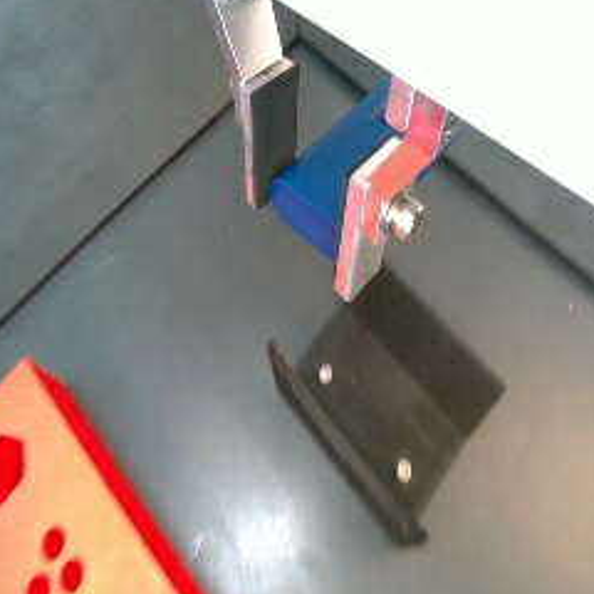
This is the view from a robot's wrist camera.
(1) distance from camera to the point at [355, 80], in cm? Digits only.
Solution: 40.4
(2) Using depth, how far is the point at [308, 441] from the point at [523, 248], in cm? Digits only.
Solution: 22.3
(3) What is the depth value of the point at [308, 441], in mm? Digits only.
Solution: 292
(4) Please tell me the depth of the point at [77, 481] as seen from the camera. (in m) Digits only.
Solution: 0.241
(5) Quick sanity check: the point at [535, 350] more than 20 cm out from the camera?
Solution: yes
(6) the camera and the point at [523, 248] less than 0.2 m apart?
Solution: no
